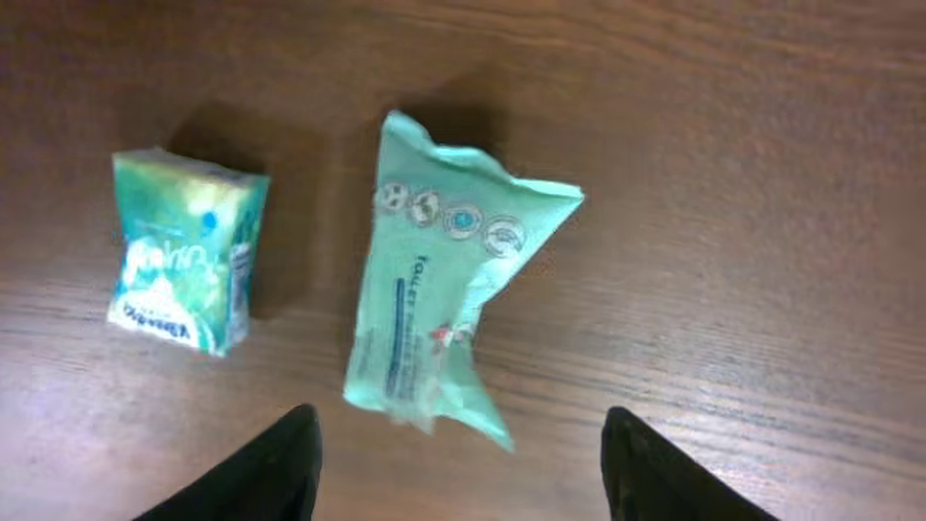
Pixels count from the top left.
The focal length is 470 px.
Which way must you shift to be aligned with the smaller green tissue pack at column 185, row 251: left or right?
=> left
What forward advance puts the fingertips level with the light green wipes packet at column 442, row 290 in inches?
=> 3.2
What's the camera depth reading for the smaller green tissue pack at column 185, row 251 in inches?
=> 7.0
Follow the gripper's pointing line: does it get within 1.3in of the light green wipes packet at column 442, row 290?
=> yep
